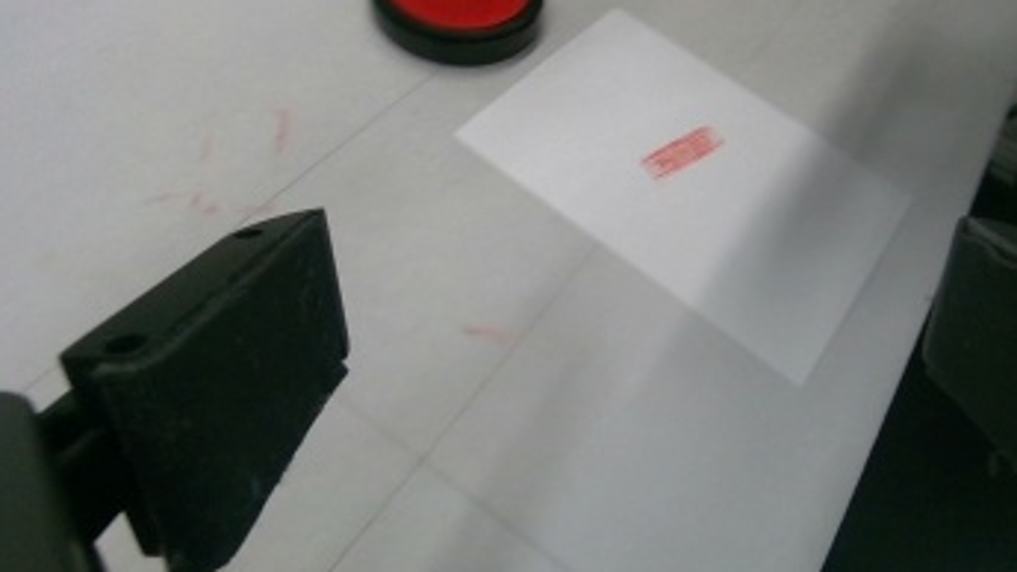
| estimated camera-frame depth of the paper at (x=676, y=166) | 23.9cm |
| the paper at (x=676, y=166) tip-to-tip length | 14.6cm |
